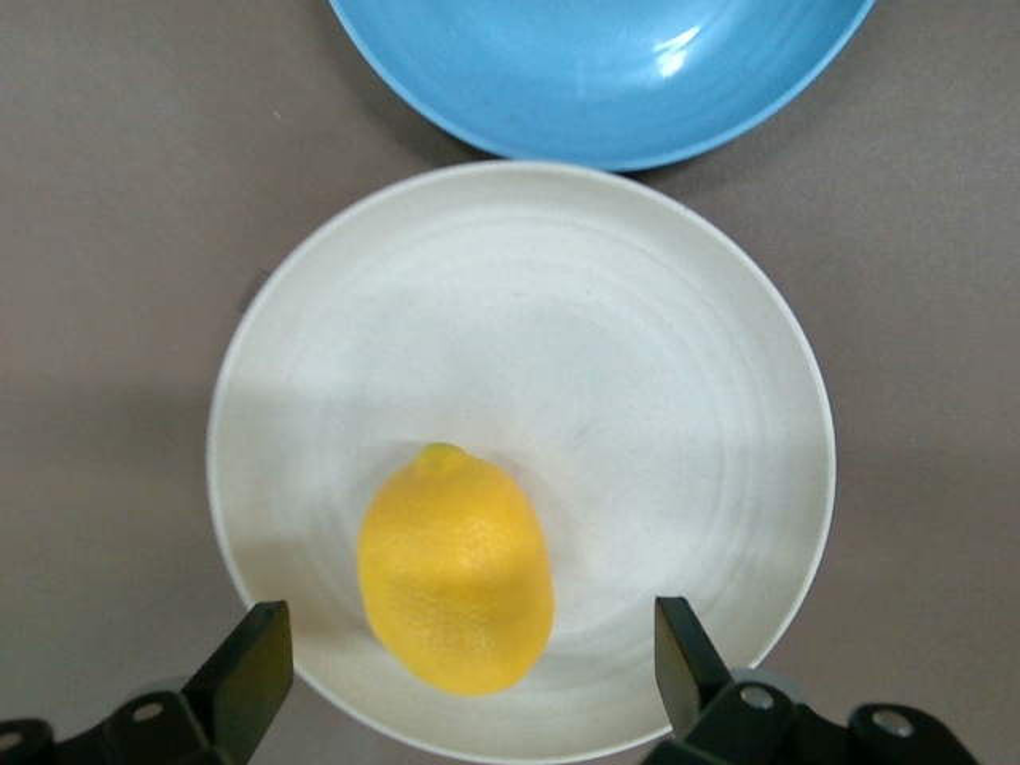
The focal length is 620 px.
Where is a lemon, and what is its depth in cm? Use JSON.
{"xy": [458, 571], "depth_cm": 18.3}
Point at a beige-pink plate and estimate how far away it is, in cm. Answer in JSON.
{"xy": [638, 383], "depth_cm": 22.9}
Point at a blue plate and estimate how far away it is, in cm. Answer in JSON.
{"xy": [608, 80], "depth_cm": 21.6}
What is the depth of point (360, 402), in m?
0.235
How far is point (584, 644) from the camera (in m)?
0.244
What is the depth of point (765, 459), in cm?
22.1
